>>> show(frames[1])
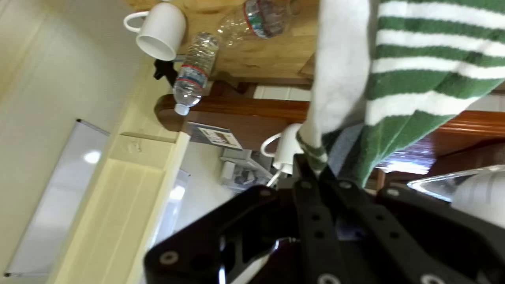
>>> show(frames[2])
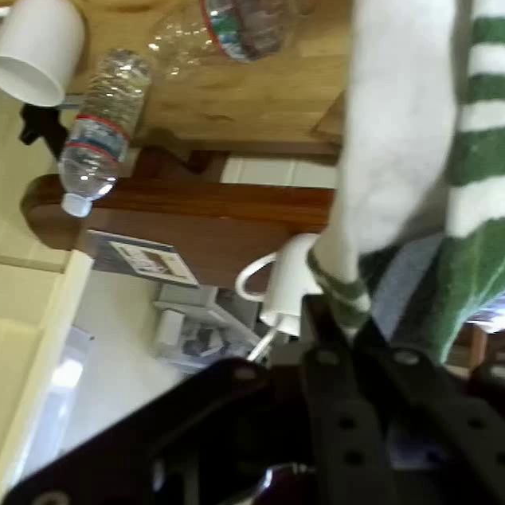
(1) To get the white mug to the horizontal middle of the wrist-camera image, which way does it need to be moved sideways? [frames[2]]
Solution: right
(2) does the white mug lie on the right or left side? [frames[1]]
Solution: left
